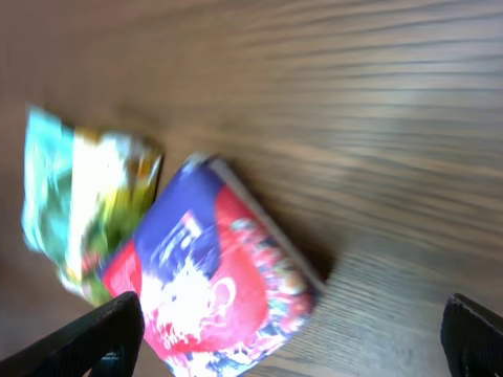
The axial distance from the jaws to the packet at x=91, y=167 is 156 millimetres.
The horizontal offset in the image from the tool tip to the packet at x=91, y=167 is 145 millimetres to the left.
